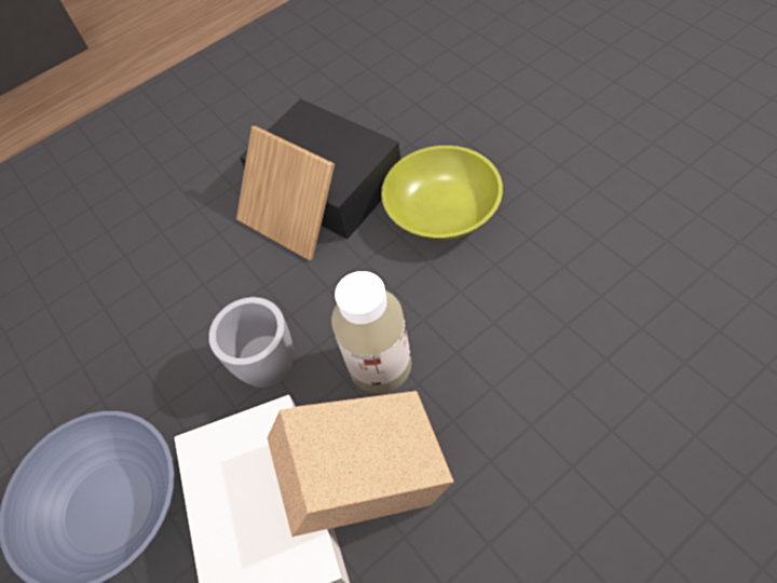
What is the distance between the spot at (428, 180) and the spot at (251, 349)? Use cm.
20.9 centimetres
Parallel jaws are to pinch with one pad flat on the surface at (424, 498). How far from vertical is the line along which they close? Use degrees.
90°
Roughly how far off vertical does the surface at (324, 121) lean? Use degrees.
90°
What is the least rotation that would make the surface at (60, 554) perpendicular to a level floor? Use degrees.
49°
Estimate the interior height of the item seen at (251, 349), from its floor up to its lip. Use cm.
4.2 centimetres
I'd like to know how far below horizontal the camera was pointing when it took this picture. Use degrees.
57°
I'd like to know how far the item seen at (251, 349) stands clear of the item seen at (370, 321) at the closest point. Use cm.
3.7 centimetres
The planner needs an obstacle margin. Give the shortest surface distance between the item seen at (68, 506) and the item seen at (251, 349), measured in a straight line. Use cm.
6.1 centimetres
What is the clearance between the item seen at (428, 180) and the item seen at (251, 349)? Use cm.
12.0 centimetres
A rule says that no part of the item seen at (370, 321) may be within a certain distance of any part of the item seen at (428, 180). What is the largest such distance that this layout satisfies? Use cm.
7.9 centimetres
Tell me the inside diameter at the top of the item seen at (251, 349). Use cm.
4.4 centimetres
